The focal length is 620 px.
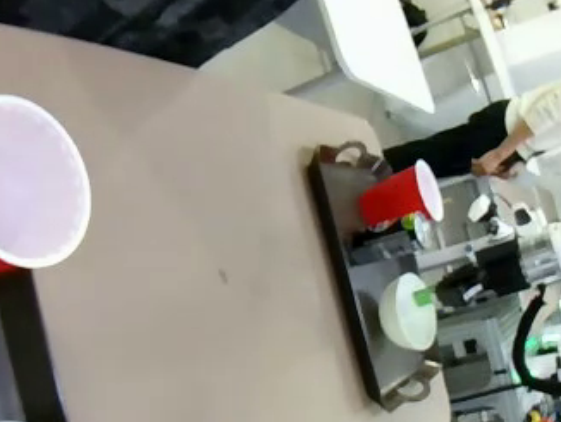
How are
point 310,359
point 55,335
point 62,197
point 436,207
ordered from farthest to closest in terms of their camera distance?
point 436,207
point 310,359
point 55,335
point 62,197

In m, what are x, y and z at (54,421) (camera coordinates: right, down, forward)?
(-0.157, 0.140, 0.391)

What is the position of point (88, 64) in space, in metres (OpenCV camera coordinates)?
(-0.180, -0.140, 0.560)

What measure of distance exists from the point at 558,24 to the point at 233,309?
4206 mm

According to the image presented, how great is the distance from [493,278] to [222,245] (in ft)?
1.399

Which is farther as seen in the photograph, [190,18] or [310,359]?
[310,359]

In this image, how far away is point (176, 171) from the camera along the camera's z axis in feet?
2.054

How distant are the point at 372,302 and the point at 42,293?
58.5 centimetres

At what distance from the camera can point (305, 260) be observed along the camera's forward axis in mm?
795

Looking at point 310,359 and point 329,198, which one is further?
point 329,198

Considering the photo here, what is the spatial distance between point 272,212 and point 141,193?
0.225 m

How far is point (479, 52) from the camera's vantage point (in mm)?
4182

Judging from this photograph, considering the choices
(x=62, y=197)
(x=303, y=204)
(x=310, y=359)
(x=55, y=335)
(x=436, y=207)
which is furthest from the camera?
(x=436, y=207)

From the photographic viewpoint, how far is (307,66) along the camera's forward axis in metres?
3.142

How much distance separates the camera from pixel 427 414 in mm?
1003

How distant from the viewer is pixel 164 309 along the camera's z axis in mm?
552

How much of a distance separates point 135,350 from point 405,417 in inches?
22.34

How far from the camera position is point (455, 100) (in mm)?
4278

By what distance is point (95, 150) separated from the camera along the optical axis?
53.9cm

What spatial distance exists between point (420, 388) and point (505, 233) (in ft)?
0.927

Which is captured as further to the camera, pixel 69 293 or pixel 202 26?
pixel 202 26

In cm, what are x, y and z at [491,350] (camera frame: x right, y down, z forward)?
(87.5, 56.8, 244.3)

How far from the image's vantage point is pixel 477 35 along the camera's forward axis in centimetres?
419.4
